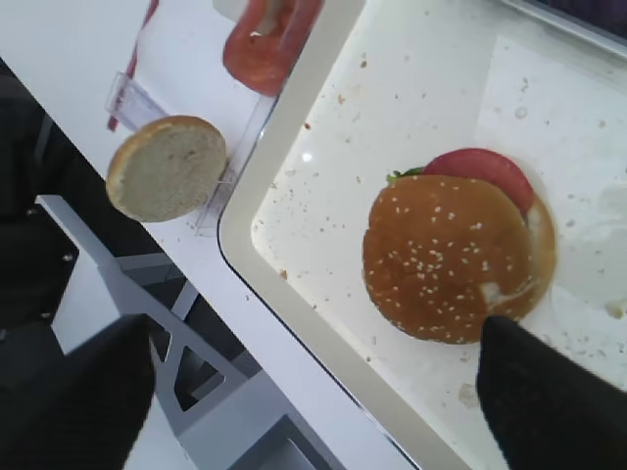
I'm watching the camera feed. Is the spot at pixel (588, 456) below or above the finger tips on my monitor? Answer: Below
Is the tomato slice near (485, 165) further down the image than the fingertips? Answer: No
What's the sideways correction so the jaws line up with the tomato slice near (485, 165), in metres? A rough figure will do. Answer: Right 0.08 m
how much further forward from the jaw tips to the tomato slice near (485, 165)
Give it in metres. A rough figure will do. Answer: 0.12 m
